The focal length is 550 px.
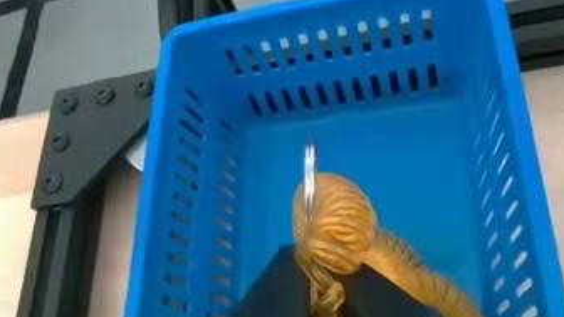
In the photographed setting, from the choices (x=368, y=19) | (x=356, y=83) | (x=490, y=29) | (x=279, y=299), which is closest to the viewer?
(x=279, y=299)

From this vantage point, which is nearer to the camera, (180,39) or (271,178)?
(180,39)

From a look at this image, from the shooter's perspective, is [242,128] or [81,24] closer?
[242,128]

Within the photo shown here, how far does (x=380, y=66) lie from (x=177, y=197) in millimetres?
86

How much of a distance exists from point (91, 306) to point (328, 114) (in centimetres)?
12.4

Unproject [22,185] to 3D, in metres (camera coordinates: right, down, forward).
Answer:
(-0.127, 0.013, 0.260)

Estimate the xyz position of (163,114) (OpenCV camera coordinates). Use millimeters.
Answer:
(-39, -14, 179)

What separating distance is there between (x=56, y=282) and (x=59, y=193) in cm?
3.6

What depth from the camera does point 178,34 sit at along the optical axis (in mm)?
189

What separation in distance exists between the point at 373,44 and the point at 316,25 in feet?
0.069

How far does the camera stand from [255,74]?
203 mm

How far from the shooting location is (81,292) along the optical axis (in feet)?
0.707

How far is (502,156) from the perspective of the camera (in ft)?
0.508

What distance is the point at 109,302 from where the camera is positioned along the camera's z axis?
0.709ft

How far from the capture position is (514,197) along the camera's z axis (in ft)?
0.474

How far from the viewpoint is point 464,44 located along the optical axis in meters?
0.187

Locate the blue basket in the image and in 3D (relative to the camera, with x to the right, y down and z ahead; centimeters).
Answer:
(202, 198), at (-2.8, 1.4, 19.1)

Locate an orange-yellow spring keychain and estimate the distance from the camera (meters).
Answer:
(339, 235), 0.093 meters

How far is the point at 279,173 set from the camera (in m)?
0.215
